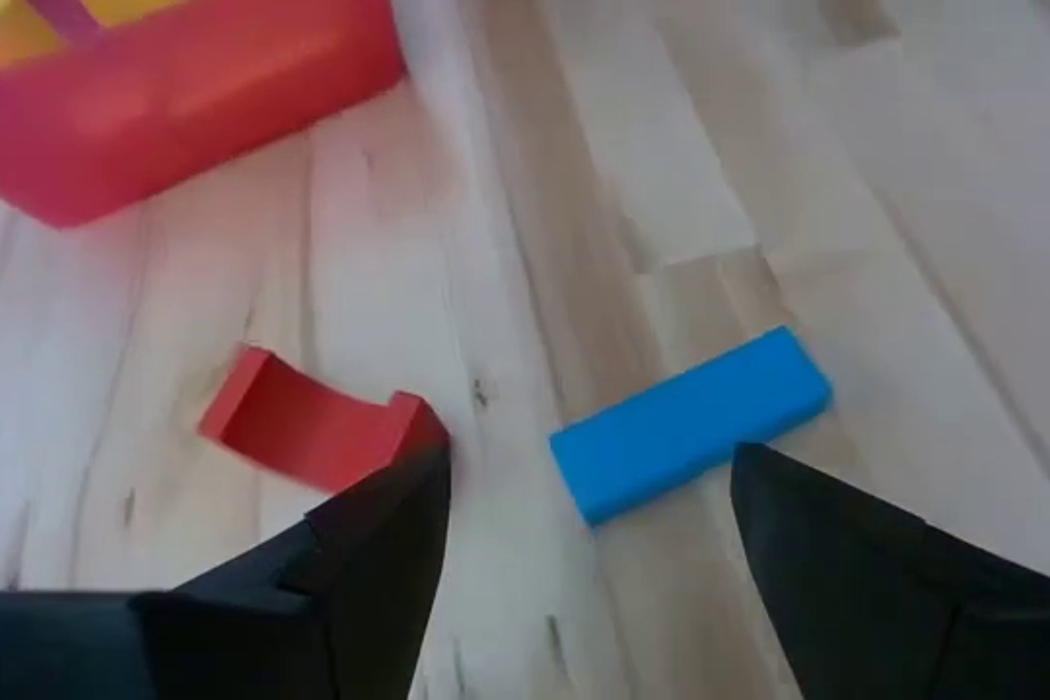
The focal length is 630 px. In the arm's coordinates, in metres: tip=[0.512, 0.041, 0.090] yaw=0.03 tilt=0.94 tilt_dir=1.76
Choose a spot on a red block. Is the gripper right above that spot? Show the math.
Red block: at (315, 434)
Spot straight below the gripper: (632, 571)
Gap right in the picture ≈ -0.090 m
Gap up in the picture ≈ 0.040 m
Picture right, in the arm's axes = (cos(yaw), sin(yaw)) = (cos(0.03), sin(0.03)) = (1.000, 0.030)
Picture up, in the arm's axes = (-sin(yaw), cos(yaw)) = (-0.030, 1.000)
Move = gap right × picture right + gap up × picture up = -0.090 × (1.000, 0.030) + 0.040 × (-0.030, 1.000) = (-0.091, 0.037) m
Goal = tip + move = (0.512, 0.041) + (-0.091, 0.037) = (0.421, 0.078) m
Length of the move = √((-0.091)² + 0.037²) = 0.098 m
Lined up (within 0.02 m)? 0.098 ≥ 0.02, so no
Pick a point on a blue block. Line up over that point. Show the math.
Blue block: at (642, 446)
Spot straight below the gripper: (632, 571)
Gap right in the picture ≈ 0.006 m
Gap up in the picture ≈ 0.030 m
Picture right, in the arm's axes = (cos(yaw), sin(yaw)) = (cos(0.03), sin(0.03)) = (1.000, 0.030)
Picture up, in the arm's axes = (-sin(yaw), cos(yaw)) = (-0.030, 1.000)
Move = gap right × picture right + gap up × picture up = 0.006 × (1.000, 0.030) + 0.030 × (-0.030, 1.000) = (0.005, 0.030) m
Goal = tip + move = (0.512, 0.041) + (0.005, 0.030) = (0.517, 0.071) m
Length of the move = √(0.005² + 0.030²) = 0.030 m
Already lined up (within 0.02 m)? 0.030 ≥ 0.02, so no
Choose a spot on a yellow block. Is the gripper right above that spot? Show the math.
Yellow block: at (4, 32)
Spot straight below the gripper: (632, 571)
Gap right in the picture ≈ -0.216 m
Gap up in the picture ≈ 0.192 m
Picture right, in the arm's axes = (cos(yaw), sin(yaw)) = (cos(0.03), sin(0.03)) = (1.000, 0.030)
Picture up, in the arm's axes = (-sin(yaw), cos(yaw)) = (-0.030, 1.000)
Move = gap right × picture right + gap up × picture up = -0.216 × (1.000, 0.030) + 0.192 × (-0.030, 1.000) = (-0.222, 0.186) m
Goal = tip + move = (0.512, 0.041) + (-0.222, 0.186) = (0.290, 0.227) m
Length of the move = √((-0.222)² + 0.186²) = 0.290 m
Lined up (within 0.02 m)? 0.290 ≥ 0.02, so no
